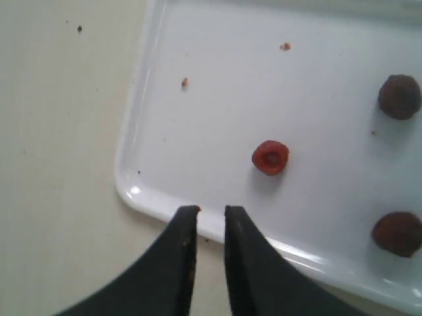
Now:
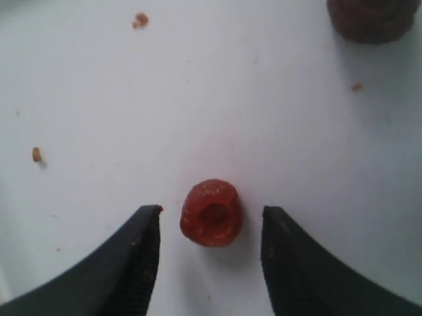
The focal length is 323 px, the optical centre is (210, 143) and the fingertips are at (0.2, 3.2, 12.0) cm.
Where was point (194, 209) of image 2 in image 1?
[263, 150]
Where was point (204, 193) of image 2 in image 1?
[272, 144]
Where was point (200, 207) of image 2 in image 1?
[266, 150]
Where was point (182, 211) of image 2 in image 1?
[255, 148]
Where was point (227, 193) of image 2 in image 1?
[284, 150]
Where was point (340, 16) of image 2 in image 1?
[383, 96]
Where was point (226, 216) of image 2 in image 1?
[277, 162]
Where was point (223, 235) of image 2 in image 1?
[271, 170]
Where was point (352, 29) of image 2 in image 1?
[385, 105]
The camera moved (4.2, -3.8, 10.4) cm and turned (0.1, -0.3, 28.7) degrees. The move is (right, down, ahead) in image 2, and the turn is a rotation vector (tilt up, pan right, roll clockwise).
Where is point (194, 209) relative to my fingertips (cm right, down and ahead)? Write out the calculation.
Match in image 1: (263, 150)
Lens distortion: small
Corrected for the turn = (263, 150) rotated by (-0.1, 0.3, -28.7) degrees = (262, 124)
Shift in y = 124 - 209 = -85 px
Pixels from centre = 124 - 143 = -19 px
Depth = (focal length × move down - pixels from centre × move ahead) / shift = (323 × (-3.8) - (-19) × 10.4) / (-85) = (-1227.4 - (-197.6)) / (-85) = -1029.8 / (-85) = 12.1 cm
Right of the camera = (x - centre x) × depth / focal length = (194 - 210) × 12.1 / 323 = -0.6 cm
Down from the camera = (y - centre y) × depth / focal length = (209 - 143) × 12.1 / 323 = 2.5 cm
From the fingertips = (right, down, depth) - fingertips = (-0.6, 2.5, 12.1) - (0.2, 3.2, 12.0) = (-0.8, -0.7, 0.1) cm
Is that point where the fingertips would close? yes
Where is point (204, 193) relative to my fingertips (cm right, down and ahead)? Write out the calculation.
Match in image 1: (272, 144)
Lens distortion: small
Corrected for the turn = (272, 144) rotated by (-0.1, 0.3, -28.7) degrees = (267, 114)
Shift in y = 114 - 193 = -79 px
Pixels from centre = 114 - 143 = -29 px
Depth = (focal length × move down - pixels from centre × move ahead) / shift = (323 × (-3.8) - (-29) × 10.4) / (-79) = (-1227.4 - (-301.6)) / (-79) = -925.8 / (-79) = 11.7 cm
Right of the camera = (x - centre x) × depth / focal length = (204 - 210) × 11.7 / 323 = -0.2 cm
Down from the camera = (y - centre y) × depth / focal length = (193 - 143) × 11.7 / 323 = 1.8 cm
From the fingertips = (right, down, depth) - fingertips = (-0.2, 1.8, 11.7) - (0.2, 3.2, 12.0) = (-0.4, -1.4, -0.3) cm
Is that point where the fingertips would close? maybe
